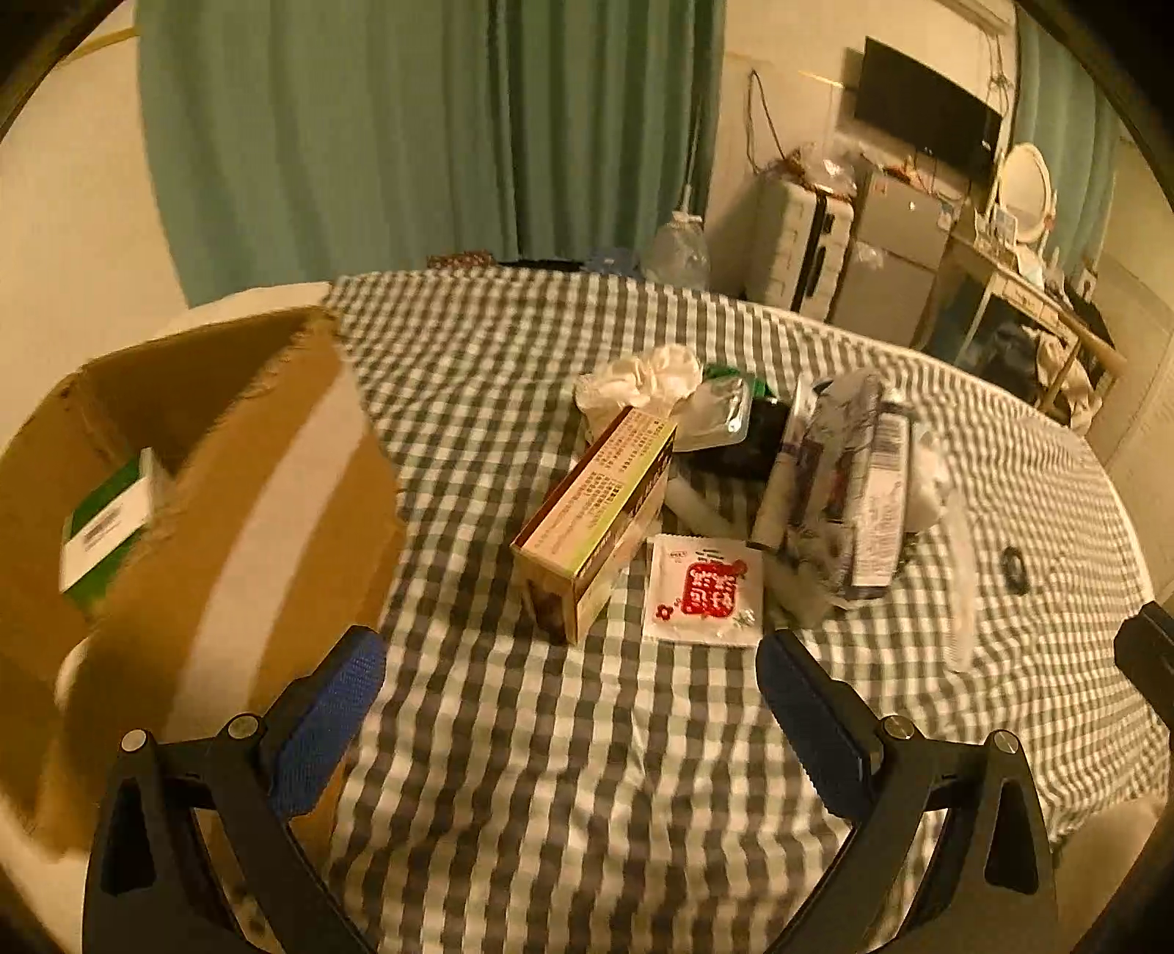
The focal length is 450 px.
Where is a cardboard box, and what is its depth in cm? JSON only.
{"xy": [221, 513], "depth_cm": 10.3}
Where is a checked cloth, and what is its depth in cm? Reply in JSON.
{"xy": [513, 732], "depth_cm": 19.0}
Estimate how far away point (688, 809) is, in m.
0.166
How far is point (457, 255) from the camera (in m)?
1.483
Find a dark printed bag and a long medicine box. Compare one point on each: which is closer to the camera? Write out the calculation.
Dark printed bag: at (843, 476), depth ~ 20.8 cm
Long medicine box: at (593, 513), depth ~ 18.6 cm
Comparison: 18.6 < 20.8
Closer: long medicine box
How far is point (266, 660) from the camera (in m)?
0.121
